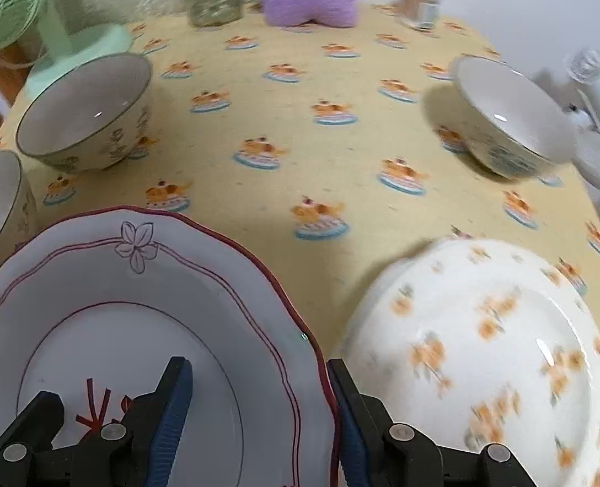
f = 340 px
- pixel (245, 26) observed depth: 38cm.
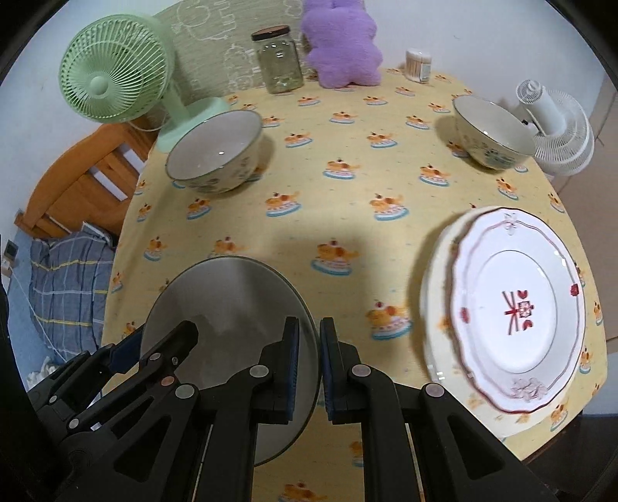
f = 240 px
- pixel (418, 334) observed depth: 18cm.
